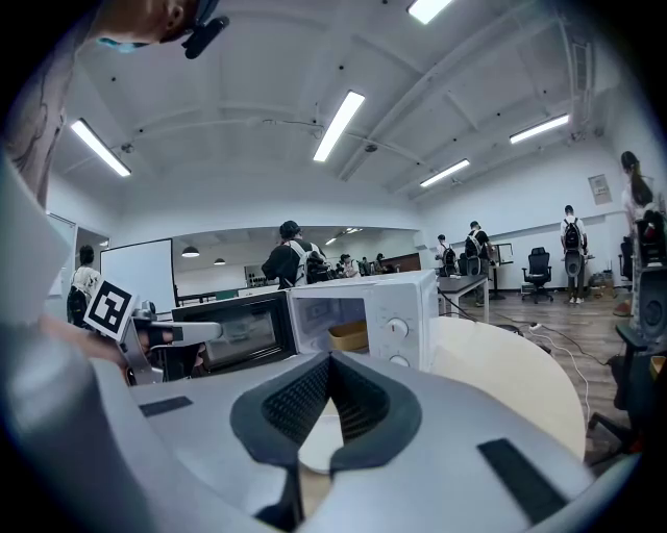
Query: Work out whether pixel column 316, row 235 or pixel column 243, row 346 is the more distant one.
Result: pixel column 316, row 235
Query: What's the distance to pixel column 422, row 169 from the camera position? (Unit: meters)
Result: roughly 3.20 metres
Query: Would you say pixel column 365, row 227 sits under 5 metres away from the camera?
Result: yes
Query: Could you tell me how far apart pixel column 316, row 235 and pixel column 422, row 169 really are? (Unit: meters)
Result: roughly 3.33 metres
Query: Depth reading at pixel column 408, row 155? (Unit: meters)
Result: roughly 2.67 metres
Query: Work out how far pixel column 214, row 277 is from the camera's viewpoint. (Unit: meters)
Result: roughly 3.50 metres
